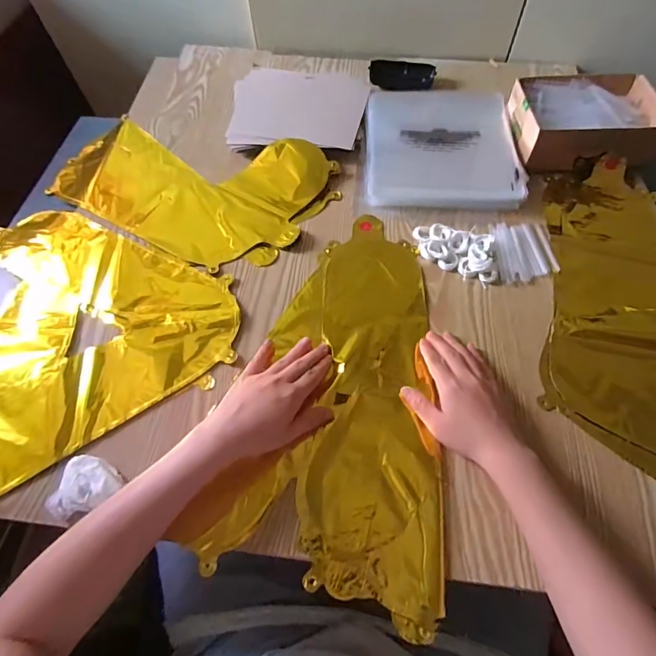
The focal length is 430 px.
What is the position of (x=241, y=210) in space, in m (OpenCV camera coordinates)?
(-0.123, -0.168, 0.593)

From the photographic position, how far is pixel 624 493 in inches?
16.42

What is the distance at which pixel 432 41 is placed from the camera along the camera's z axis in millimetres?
774

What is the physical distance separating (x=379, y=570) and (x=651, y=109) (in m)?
0.701

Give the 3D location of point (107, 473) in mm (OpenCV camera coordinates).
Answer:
(-215, 141, 425)

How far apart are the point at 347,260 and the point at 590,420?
32.5cm

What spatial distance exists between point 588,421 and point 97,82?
48.74 inches

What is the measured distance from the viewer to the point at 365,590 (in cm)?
38.1

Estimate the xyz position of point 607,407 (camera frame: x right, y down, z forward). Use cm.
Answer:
(29.3, 8.2, 45.1)

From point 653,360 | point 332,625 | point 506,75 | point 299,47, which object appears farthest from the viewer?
point 299,47

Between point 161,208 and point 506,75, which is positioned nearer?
point 161,208

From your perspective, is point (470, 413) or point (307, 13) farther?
point (307, 13)

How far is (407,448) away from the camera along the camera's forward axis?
1.432ft

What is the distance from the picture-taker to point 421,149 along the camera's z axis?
0.616 meters

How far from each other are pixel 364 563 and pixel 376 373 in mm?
180

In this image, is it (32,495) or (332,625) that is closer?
(32,495)

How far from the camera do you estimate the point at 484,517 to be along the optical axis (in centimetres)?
41.1

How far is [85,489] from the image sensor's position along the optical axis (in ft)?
1.367

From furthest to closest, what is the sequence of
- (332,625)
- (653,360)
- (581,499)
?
(332,625), (653,360), (581,499)

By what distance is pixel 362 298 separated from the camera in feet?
1.709

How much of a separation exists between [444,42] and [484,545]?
82.8 centimetres

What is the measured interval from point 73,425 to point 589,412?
54.6cm

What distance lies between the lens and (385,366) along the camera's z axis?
47.6 cm
